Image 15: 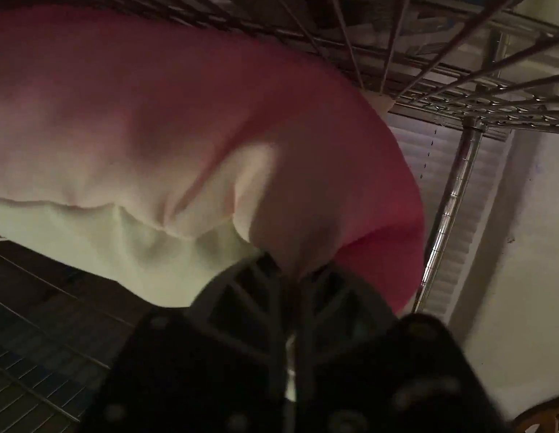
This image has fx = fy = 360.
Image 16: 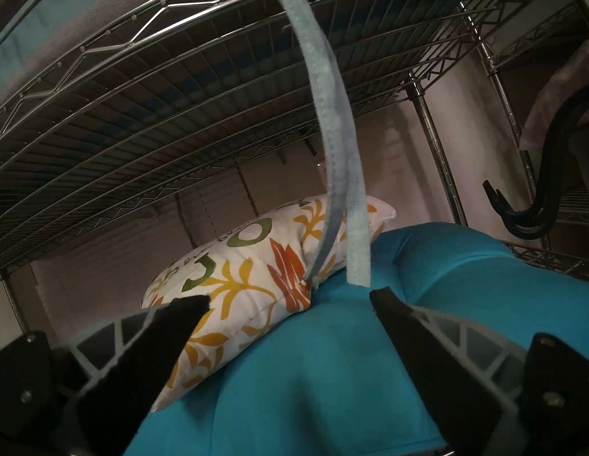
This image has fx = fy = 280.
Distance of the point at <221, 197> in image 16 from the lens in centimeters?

73.2

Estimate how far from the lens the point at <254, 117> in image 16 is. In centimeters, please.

40.7

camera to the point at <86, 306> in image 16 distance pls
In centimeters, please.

78.1

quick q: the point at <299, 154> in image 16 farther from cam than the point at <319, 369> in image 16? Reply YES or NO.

YES

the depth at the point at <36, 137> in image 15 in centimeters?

11.9

